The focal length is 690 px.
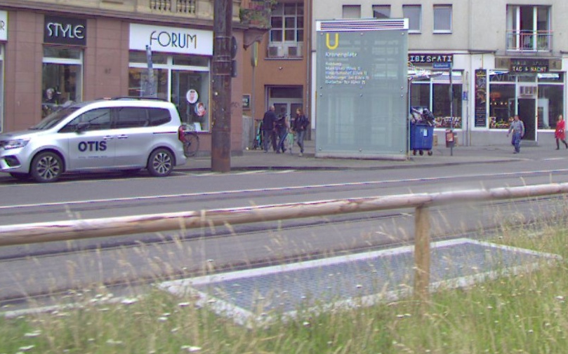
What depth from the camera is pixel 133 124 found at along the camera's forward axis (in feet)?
52.3

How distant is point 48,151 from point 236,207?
647 cm

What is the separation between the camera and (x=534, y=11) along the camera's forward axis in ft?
122

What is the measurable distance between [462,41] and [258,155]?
1752 centimetres

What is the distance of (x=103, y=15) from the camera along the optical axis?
19891mm

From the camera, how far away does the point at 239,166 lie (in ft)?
59.4

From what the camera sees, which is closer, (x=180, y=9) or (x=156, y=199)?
(x=156, y=199)

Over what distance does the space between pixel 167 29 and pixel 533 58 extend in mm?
21419

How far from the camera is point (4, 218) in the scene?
8.85m

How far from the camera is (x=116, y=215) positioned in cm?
938

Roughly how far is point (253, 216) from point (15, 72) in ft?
39.1

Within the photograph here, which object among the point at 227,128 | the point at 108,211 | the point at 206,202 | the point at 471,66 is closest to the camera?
the point at 108,211

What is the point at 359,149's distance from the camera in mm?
22777

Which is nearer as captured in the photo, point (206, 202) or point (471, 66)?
point (206, 202)

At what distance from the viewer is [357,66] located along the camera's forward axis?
889 inches

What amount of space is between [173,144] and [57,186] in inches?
179

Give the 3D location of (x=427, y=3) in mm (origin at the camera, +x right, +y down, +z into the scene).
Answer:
(7359, -8547, 34906)

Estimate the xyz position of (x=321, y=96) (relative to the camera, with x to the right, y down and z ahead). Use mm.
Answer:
(1241, -2581, 22826)

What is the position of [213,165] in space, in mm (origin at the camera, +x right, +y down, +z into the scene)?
(-1853, -289, 18247)

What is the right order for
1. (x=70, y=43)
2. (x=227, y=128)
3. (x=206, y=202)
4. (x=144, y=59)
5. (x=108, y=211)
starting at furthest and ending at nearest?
(x=144, y=59) → (x=70, y=43) → (x=227, y=128) → (x=206, y=202) → (x=108, y=211)

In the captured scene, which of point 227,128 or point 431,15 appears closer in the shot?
point 227,128

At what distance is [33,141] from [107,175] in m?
1.69

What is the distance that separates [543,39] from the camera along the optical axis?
117ft
